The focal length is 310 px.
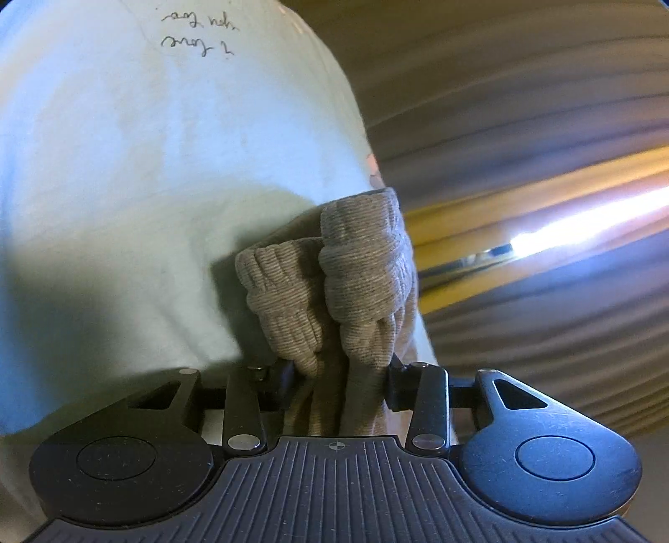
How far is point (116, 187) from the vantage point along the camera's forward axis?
0.315 feet

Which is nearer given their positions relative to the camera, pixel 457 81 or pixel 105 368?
pixel 105 368

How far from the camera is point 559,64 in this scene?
67.3 cm

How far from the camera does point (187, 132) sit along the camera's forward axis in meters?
0.133

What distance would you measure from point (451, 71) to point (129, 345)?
1.090m

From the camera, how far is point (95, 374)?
7.7 cm

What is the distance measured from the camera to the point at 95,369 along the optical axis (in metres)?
0.077

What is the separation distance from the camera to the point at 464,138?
35.46 inches

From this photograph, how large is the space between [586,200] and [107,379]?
49.65 inches

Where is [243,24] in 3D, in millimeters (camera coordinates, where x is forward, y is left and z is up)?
(188, 80, 209)

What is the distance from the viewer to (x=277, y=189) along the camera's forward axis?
19.8cm

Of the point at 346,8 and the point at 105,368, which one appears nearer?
the point at 105,368

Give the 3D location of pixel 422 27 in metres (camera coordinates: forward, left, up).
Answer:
(0.768, -0.272, 0.818)

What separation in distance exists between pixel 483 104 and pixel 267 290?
103.9cm

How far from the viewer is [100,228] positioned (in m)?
0.089

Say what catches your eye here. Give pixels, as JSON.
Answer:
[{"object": "pants", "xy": [335, 276]}]

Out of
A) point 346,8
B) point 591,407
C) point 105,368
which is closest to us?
point 105,368

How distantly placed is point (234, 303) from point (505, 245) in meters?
1.106
